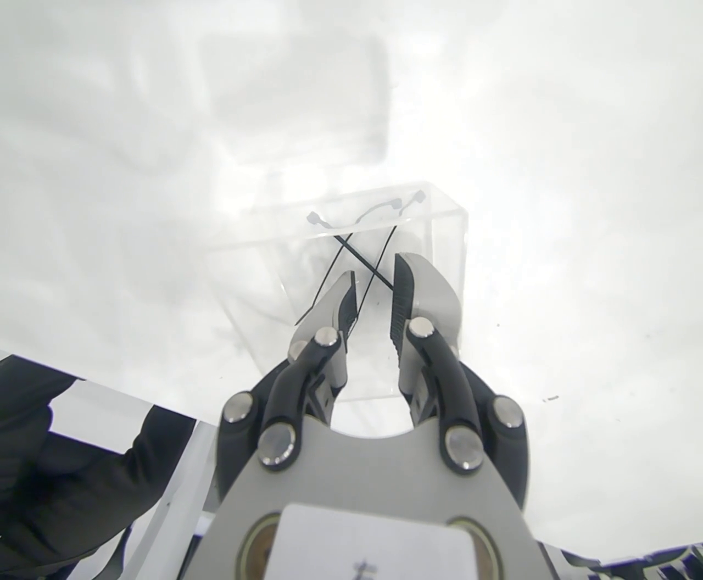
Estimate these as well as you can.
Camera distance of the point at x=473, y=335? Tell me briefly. The distance between the lens and the point at x=473, y=335 is 162mm.
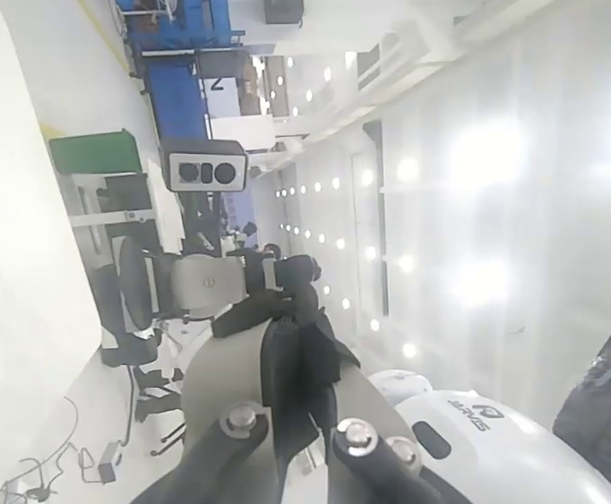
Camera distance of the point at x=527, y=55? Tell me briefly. The distance between the lens and the point at x=527, y=55 is 3742mm.
